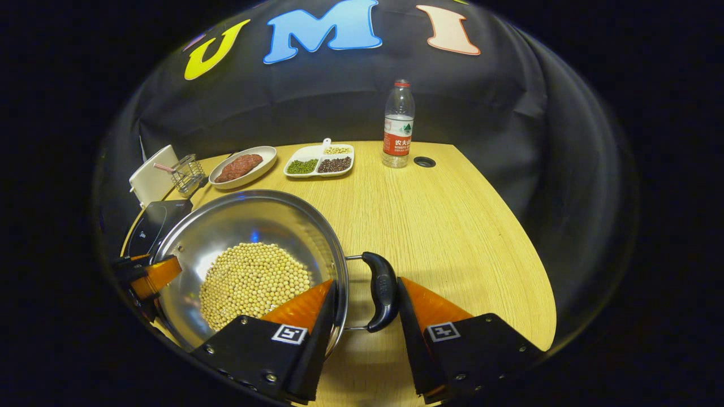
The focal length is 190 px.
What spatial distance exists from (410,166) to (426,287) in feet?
1.019

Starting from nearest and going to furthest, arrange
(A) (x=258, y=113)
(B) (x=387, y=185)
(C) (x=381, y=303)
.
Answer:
(C) (x=381, y=303)
(B) (x=387, y=185)
(A) (x=258, y=113)

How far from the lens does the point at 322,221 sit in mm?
172

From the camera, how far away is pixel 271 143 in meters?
0.525

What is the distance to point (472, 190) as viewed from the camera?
335mm

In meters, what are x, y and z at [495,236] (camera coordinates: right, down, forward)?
(0.218, 0.053, 0.239)

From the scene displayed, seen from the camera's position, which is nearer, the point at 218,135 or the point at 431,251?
the point at 431,251

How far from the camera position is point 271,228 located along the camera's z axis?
0.222 meters

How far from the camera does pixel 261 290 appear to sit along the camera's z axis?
173 mm

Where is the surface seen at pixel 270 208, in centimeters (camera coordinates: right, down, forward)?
(-12.0, 0.2, 21.1)

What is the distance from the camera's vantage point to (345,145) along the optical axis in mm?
462

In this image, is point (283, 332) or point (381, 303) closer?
point (283, 332)

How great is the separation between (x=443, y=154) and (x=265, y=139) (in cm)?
57.2

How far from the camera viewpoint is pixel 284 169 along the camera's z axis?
14.80 inches

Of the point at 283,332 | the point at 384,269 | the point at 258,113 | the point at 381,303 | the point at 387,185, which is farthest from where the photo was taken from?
the point at 258,113

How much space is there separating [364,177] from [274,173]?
225mm

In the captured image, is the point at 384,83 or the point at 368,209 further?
the point at 384,83

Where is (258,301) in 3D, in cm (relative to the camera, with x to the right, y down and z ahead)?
(-12.5, 12.5, 16.1)

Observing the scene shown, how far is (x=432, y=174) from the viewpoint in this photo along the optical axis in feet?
1.247

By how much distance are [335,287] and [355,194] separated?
21.9 centimetres

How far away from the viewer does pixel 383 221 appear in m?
0.276

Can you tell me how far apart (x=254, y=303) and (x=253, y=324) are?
0.133 meters

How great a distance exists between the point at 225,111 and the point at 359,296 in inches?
28.62
